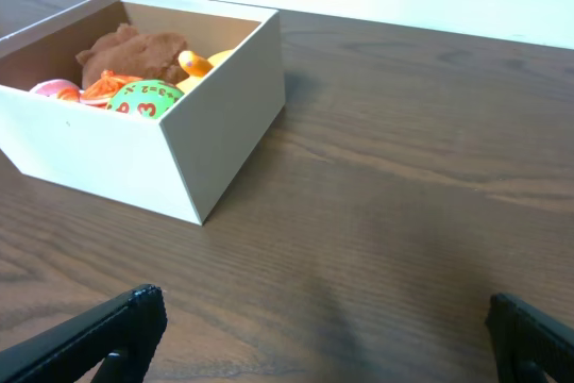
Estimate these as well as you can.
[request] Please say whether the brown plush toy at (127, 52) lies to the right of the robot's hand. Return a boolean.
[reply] False
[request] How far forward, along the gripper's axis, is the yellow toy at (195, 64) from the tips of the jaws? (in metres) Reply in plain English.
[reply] The approach depth from the fingertips to the yellow toy at (195, 64) is about 0.229 m.
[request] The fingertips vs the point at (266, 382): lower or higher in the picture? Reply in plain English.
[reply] In the picture, the fingertips appear higher than the point at (266, 382).
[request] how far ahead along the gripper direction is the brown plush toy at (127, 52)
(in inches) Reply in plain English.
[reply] Along the gripper's pointing direction, the brown plush toy at (127, 52) lies ahead of the fingertips by 9.7 in.
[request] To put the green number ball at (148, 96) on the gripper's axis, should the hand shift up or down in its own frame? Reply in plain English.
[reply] To aim directly at the green number ball at (148, 96), the end effector must shift, in its own frame, up.
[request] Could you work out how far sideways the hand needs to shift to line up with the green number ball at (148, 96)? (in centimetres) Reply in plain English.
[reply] The lateral shift required before the jaws line up with the green number ball at (148, 96) is 11.9 cm to the left.
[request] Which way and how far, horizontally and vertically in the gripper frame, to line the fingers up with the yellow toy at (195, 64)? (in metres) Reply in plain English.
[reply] The in-plane displacement from the gripper axis to the yellow toy at (195, 64) amounts to 0.108 m to the left and 0.048 m up.
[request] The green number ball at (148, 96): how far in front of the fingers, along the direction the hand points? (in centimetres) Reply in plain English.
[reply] The along-axis distance from the fingertips to the green number ball at (148, 96) works out to 16.4 cm.
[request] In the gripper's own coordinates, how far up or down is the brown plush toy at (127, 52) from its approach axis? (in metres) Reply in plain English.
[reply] The up/down offset of the brown plush toy at (127, 52) from the tool axis, in the gripper's frame, is 0.056 m up.
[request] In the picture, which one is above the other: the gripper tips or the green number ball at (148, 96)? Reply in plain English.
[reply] In the picture, the green number ball at (148, 96) is above the gripper tips.
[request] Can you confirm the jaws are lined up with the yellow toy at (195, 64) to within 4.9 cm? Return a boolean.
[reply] False
